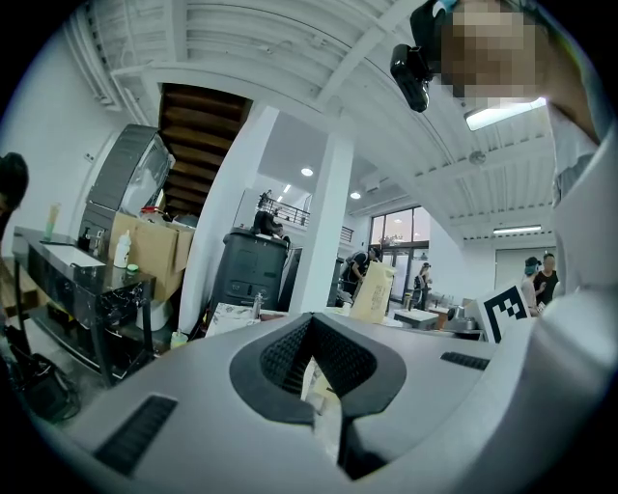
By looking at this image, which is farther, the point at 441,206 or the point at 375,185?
the point at 375,185

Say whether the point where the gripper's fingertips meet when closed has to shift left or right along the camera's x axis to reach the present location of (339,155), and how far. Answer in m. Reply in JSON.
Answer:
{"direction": "right", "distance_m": 0.269}

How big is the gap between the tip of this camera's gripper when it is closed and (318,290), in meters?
1.002

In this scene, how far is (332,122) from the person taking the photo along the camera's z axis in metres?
1.303

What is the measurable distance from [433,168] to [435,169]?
36mm

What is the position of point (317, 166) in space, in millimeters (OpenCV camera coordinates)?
(316, -3442, 5989)

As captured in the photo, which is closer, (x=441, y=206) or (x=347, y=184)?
(x=347, y=184)

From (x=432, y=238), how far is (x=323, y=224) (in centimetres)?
586.5

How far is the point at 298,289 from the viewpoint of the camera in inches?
44.04

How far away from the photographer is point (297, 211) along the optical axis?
743.9cm

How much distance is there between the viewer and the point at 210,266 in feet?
4.199

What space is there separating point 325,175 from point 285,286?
4.152 ft

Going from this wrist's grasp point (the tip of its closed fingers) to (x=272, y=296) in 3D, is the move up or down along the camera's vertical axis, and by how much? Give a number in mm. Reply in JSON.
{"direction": "down", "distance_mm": 417}

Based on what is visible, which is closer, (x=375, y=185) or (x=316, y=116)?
(x=316, y=116)

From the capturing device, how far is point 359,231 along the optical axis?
787.4 centimetres

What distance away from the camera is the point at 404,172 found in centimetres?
190.3

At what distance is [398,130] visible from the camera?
1.385 metres

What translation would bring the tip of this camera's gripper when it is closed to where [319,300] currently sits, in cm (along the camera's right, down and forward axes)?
(6.1, 37.7, 95.4)

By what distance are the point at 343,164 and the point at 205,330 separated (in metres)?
1.936

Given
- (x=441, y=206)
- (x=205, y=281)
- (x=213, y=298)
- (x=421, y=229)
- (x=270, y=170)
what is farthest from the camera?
(x=270, y=170)

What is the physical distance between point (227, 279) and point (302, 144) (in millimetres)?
5686

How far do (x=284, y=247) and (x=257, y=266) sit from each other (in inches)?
11.99

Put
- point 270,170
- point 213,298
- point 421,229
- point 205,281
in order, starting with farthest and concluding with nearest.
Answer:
point 270,170 > point 421,229 > point 205,281 > point 213,298

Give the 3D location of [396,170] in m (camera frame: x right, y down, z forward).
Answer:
(1.277, -1.096, 1.839)

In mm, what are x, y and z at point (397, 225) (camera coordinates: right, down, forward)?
(4196, -907, 6373)

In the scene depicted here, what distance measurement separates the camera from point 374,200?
6.935 meters

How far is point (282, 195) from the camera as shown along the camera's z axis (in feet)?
22.679
